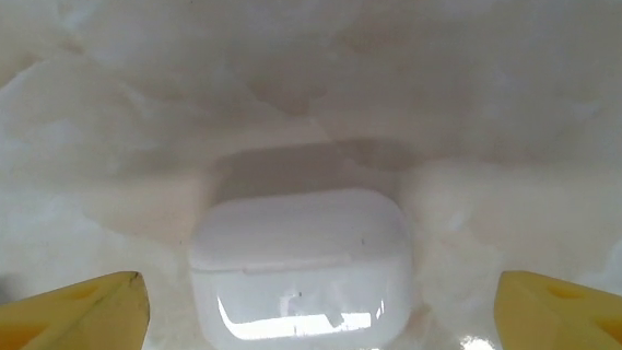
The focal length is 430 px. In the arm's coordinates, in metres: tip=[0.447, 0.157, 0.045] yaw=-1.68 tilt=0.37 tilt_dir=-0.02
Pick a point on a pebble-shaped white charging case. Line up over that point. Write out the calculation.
Pebble-shaped white charging case: pixel (303, 266)
Going straight down, the gripper lands at: (323, 265)
Error right in the image ≈ -0.005 m
Error up in the image ≈ 0.000 m
Image right, in the arm's axes = (cos(yaw), sin(yaw)) = (cos(-1.68), sin(-1.68)) = (-0.109, -0.994)
Image up, in the arm's axes = (-sin(yaw), cos(yaw)) = (0.994, -0.109)
Move = error right × image right + error up × image up = -0.005 × (-0.109, -0.994) + 0.000 × (0.994, -0.109) = (0.001, 0.005) m
Target = tip + move = (0.447, 0.157) + (0.001, 0.005) = (0.448, 0.162) m
Distance to move = √(0.001² + 0.005²) = 0.005 m
Lined up already (within 0.02 m)? 0.005 < 0.02, so yes
